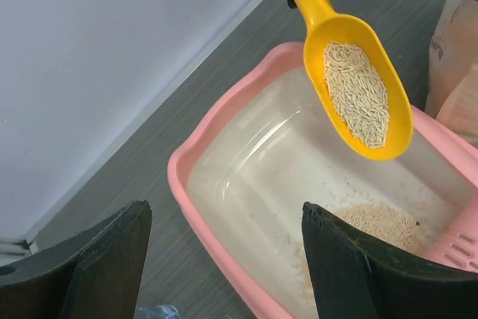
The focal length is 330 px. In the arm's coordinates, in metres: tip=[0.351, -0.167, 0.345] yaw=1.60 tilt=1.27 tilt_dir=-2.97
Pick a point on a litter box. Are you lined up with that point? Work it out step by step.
Litter box: pixel (264, 153)
Spot straight below the gripper: (329, 264)
Offset right in the image ≈ -0.078 m
Offset up in the image ≈ 0.165 m
Image right, in the arm's axes = (cos(yaw), sin(yaw)) = (cos(1.60), sin(1.60)) = (-0.029, 1.000)
Image up, in the arm's axes = (-sin(yaw), cos(yaw)) = (-1.000, -0.029)
Move = offset right · image right + offset up · image up = -0.078 · (-0.029, 1.000) + 0.165 · (-1.000, -0.029) = (-0.163, -0.083) m
New position = tip + move = (0.351, -0.167) + (-0.163, -0.083) = (0.188, -0.250) m
Distance to move = √((-0.163)² + (-0.083)²) = 0.183 m
Lined up (within 0.02 m)? 0.183 ≥ 0.02, so no
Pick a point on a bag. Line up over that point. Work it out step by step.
Bag: pixel (464, 100)
Spot straight below the gripper: (329, 264)
Offset right in the image ≈ 0.158 m
Offset up in the image ≈ 0.134 m
Image right, in the arm's axes = (cos(yaw), sin(yaw)) = (cos(1.60), sin(1.60)) = (-0.029, 1.000)
Image up, in the arm's axes = (-sin(yaw), cos(yaw)) = (-1.000, -0.029)
Move = offset right · image right + offset up · image up = 0.158 · (-0.029, 1.000) + 0.134 · (-1.000, -0.029) = (-0.139, 0.154) m
New position = tip + move = (0.351, -0.167) + (-0.139, 0.154) = (0.212, -0.013) m
Distance to move = √((-0.139)² + 0.154²) = 0.207 m
Lined up before moving (within 0.02 m)? 0.207 ≥ 0.02, so no
